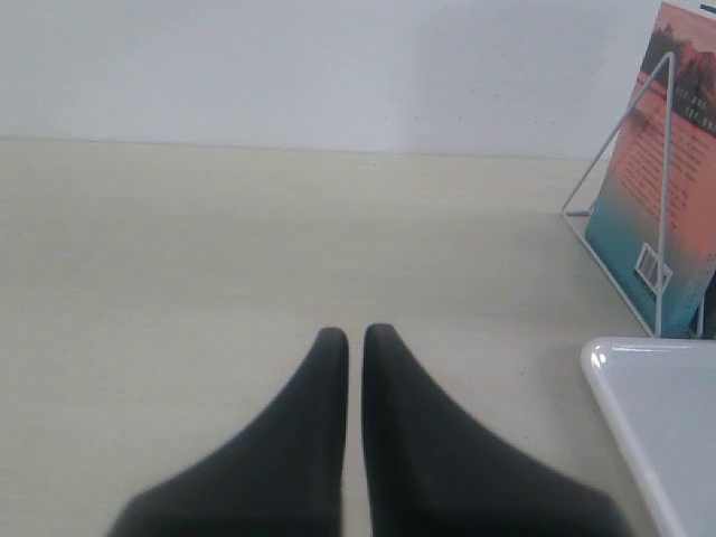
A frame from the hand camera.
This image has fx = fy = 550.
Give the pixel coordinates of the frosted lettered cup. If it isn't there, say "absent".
absent
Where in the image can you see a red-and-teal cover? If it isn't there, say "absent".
643,213
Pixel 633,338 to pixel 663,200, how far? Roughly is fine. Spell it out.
Ten centimetres.
